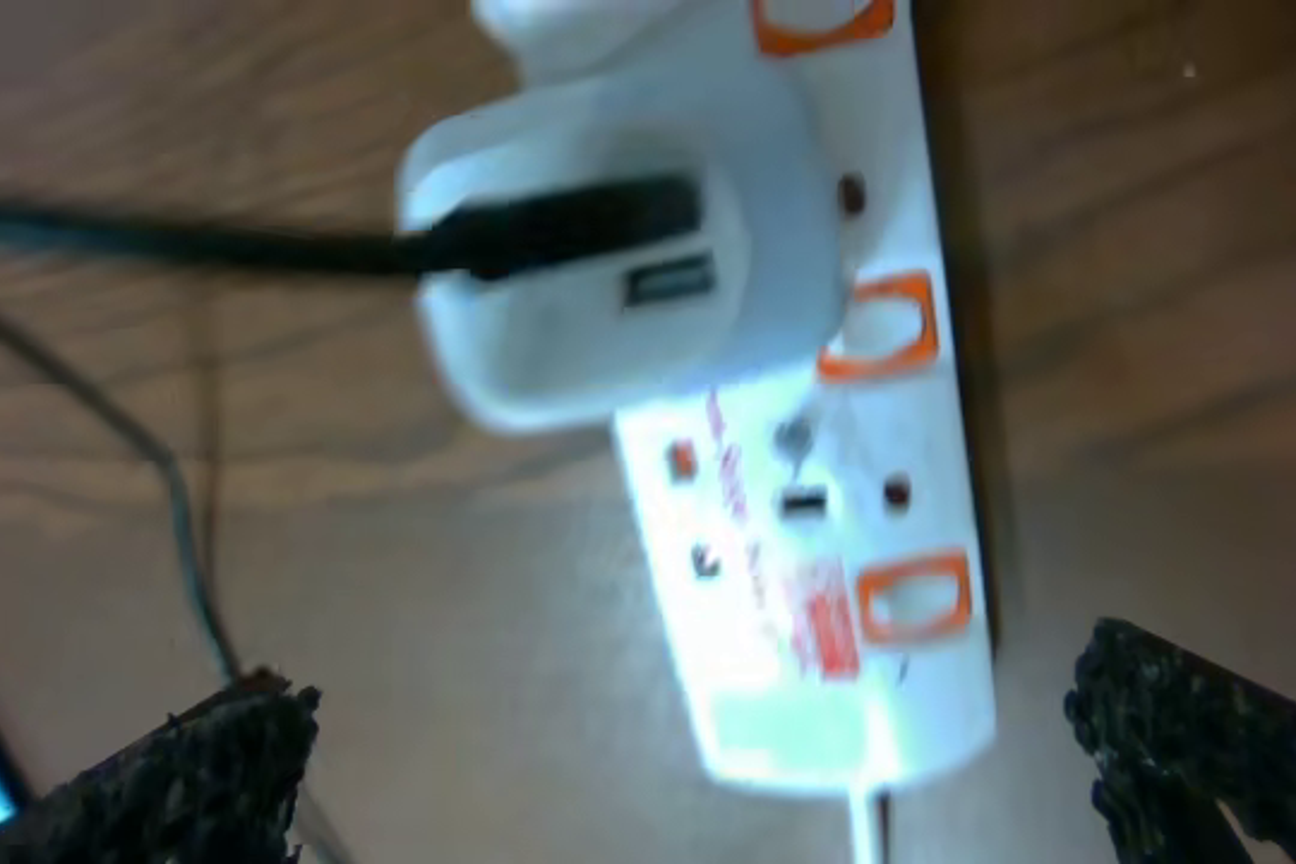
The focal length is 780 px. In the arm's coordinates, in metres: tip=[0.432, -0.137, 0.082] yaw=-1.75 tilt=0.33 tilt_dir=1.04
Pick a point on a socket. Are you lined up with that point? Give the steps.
Socket: pixel (819, 502)
Where the gripper would land: (754, 512)
Gap right in the picture ≈ 0.013 m
Gap up in the picture ≈ 0.003 m
Picture right, in the arm's axes = (cos(yaw), sin(yaw)) = (cos(-1.75), sin(-1.75)) = (-0.178, -0.984)
Picture up, in the arm's axes = (-sin(yaw), cos(yaw)) = (0.984, -0.178)
Move = gap right × picture right + gap up × picture up = 0.013 × (-0.178, -0.984) + 0.003 × (0.984, -0.178) = (0.001, -0.013) m
New position = tip + move = (0.432, -0.137) + (0.001, -0.013) = (0.433, -0.150) m
Length of the move = √(0.001² + (-0.013)²) = 0.013 m
Lined up (within 0.02 m)? 0.013 < 0.02, so yes
